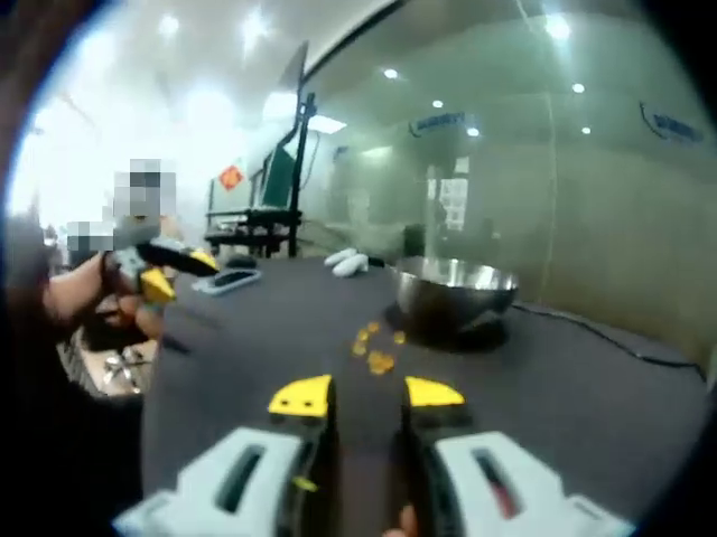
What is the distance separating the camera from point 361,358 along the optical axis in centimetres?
24.4

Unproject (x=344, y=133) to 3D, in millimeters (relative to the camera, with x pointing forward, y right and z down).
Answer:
(1102, -127, -735)

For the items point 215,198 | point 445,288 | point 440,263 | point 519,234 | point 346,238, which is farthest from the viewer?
point 215,198

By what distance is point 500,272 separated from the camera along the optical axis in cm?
34.5

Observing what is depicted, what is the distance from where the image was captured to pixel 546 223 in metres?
0.439

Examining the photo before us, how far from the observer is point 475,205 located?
60.4 cm

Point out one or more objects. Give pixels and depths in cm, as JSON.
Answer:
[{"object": "controllers", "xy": [346, 261], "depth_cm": 61.1}, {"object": "table", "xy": [224, 357], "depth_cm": 20.2}, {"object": "candy", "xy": [381, 365], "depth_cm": 23.2}, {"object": "bowl", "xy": [455, 291], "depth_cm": 23.5}]

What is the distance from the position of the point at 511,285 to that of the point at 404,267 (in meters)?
0.174

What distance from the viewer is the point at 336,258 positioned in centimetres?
68.9

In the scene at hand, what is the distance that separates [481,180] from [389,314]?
477 millimetres

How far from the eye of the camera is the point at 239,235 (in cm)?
158.8

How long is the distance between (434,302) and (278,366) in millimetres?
180

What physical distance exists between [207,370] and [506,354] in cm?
34.7

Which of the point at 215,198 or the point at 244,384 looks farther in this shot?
the point at 215,198

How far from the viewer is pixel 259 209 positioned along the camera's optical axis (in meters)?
0.764

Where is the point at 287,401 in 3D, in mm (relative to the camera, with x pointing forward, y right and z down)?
(78, -31, 51)

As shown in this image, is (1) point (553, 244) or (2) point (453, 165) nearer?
(1) point (553, 244)

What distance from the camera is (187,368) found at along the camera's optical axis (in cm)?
16.7
